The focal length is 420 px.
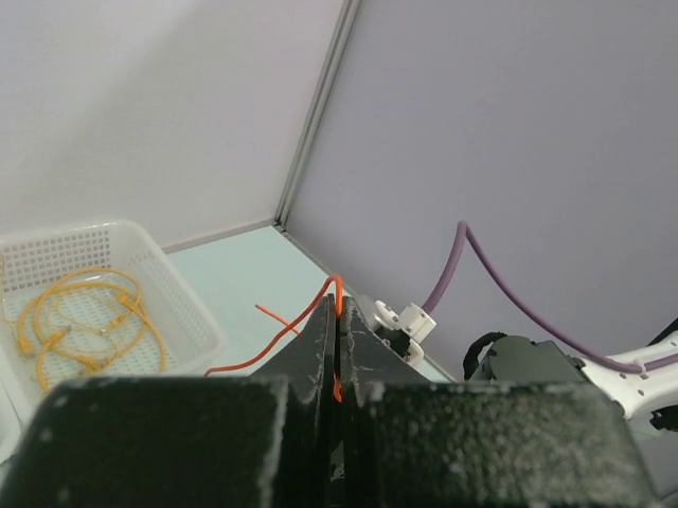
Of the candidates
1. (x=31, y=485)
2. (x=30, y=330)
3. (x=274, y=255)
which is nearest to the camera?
(x=31, y=485)

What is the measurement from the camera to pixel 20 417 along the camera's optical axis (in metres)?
0.453

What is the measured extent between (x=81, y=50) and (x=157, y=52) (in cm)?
11.0

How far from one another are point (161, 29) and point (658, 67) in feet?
2.433

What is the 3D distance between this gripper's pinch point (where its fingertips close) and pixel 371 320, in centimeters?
13.2

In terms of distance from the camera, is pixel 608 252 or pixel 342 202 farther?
pixel 342 202

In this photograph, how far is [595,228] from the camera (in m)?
0.704

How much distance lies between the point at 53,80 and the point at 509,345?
649 mm

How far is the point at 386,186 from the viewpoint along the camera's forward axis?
937mm

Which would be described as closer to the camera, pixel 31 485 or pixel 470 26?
pixel 31 485

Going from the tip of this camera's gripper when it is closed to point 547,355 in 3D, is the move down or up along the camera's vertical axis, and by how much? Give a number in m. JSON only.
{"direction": "down", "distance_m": 0.049}

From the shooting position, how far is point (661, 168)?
2.066 ft

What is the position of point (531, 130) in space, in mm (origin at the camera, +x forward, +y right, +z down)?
(726, 333, -224)

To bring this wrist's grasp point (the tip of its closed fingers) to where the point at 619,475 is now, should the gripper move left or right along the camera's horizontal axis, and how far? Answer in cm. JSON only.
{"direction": "right", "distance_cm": 2.2}

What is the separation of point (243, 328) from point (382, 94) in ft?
1.857

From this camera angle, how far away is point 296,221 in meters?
1.140

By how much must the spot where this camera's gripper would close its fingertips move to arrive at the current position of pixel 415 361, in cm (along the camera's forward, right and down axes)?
(13.4, 5.2, 5.4)

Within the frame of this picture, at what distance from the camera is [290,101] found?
0.922 meters

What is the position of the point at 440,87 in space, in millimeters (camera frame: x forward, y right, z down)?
(805, 190, -332)

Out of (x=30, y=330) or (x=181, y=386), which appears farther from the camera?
(x=30, y=330)

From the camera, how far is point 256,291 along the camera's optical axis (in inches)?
34.75

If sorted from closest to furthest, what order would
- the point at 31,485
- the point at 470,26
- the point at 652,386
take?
the point at 31,485 < the point at 652,386 < the point at 470,26

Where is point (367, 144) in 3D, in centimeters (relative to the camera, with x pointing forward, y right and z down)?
(94.0, 5.5, -25.6)

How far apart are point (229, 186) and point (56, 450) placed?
0.952 m

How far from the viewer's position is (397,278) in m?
0.981

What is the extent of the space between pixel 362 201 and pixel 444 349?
394mm

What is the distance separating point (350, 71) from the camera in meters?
0.919
